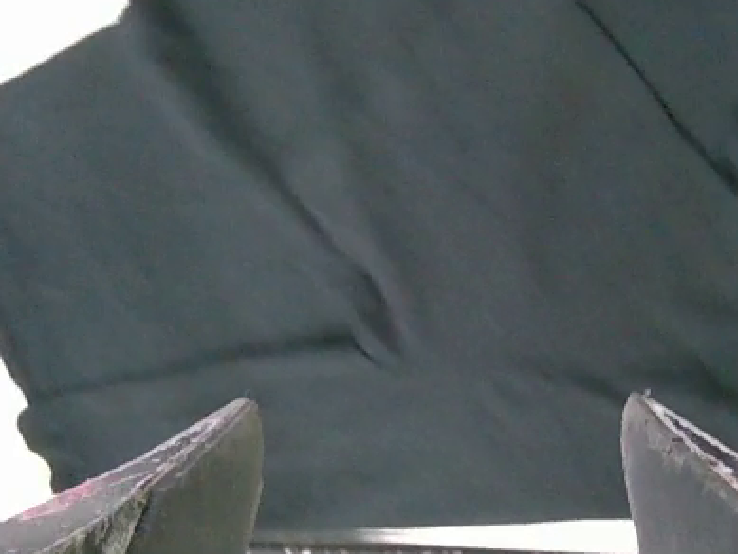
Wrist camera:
The spot at pixel <526, 0> lies at roughly 31.2 cm from the camera.
How much farther the spot at pixel <173, 118> is than the spot at pixel <733, 486> from the camera: 36.2 cm.
From the spot at pixel <190, 378> to the spot at pixel <173, 118> it is 18.0 cm.
